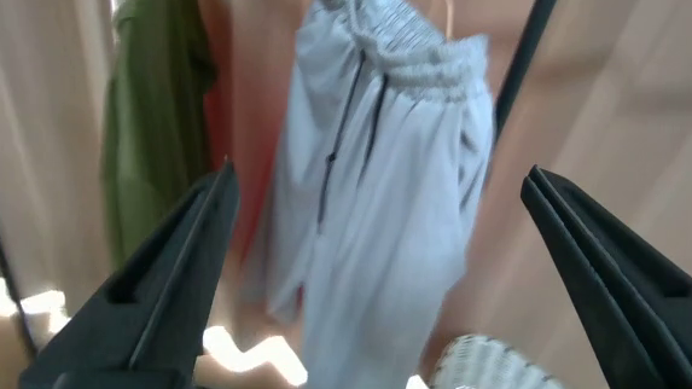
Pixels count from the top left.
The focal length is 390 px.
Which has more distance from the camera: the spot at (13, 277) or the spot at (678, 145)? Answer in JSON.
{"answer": "spot at (13, 277)"}

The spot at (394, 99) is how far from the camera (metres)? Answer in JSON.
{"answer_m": 0.408}

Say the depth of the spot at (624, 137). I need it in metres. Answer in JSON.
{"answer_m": 0.696}

